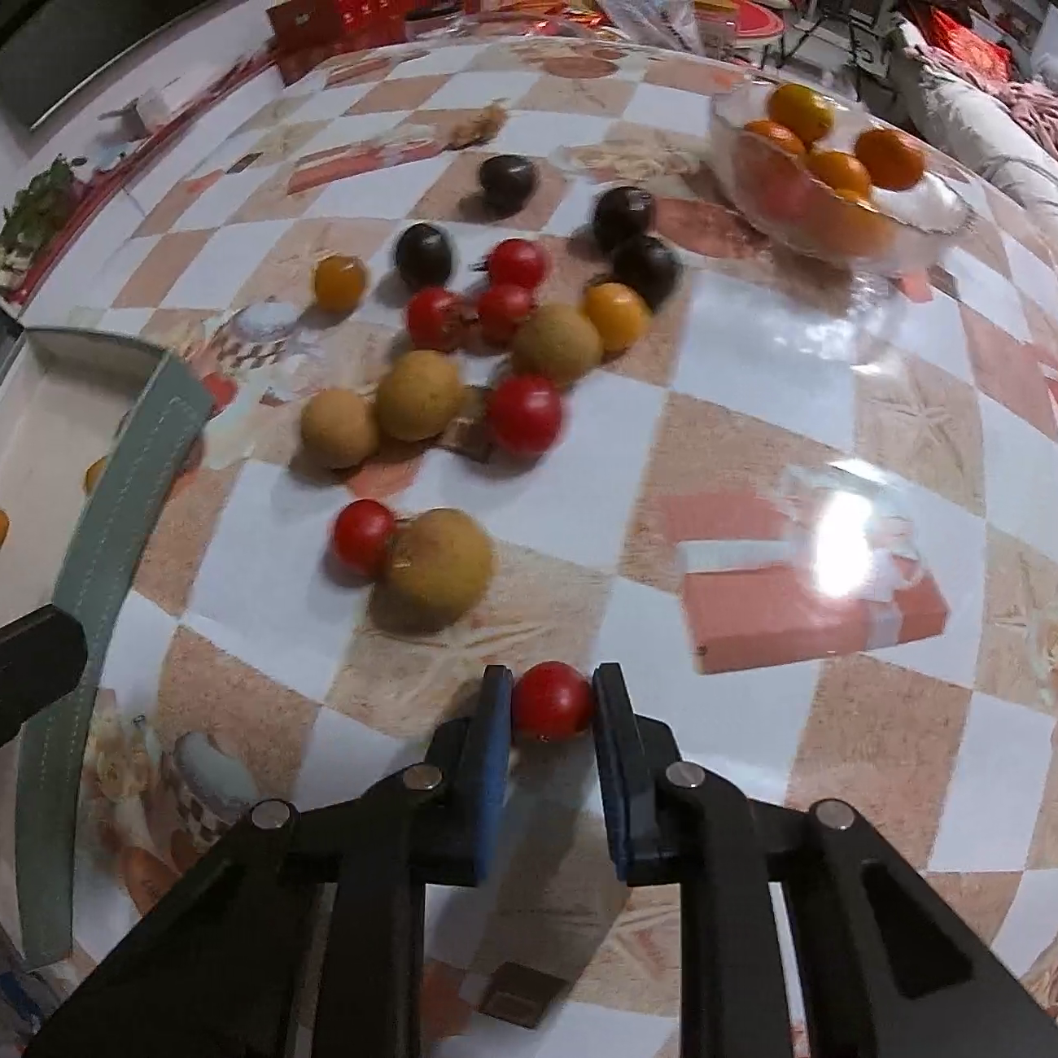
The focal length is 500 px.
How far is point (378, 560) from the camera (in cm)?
12.8
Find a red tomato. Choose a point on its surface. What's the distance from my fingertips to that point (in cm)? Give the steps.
Where the fingertips would meet: pixel (554, 694), depth ≈ 12.9 cm
Red tomato: pixel (550, 699), depth ≈ 11.1 cm
Forward = object depth − fingertip depth = 11.1 − 12.9 = -1.8 cm
Right of the fingertips ≈ -0.1 cm
Down from the fingertips ≈ -0.4 cm
Straight-line distance = √(forward² + right² + down²) = √((-1.8)² + (-0.1)² + (-0.4)²) = 1.8 cm
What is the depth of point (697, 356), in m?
0.155
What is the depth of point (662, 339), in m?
0.157
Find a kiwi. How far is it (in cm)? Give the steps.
Location: (441, 556)
Edge pixels: (399, 530), (484, 593)
Span in the image = √((484 − 399)² + (593 − 530)²) = 106 px
Physical span ≈ 2.6 cm
Depth = focal length × physical span / span in the image = 500 × 2.6 / 106 = 12.3 cm
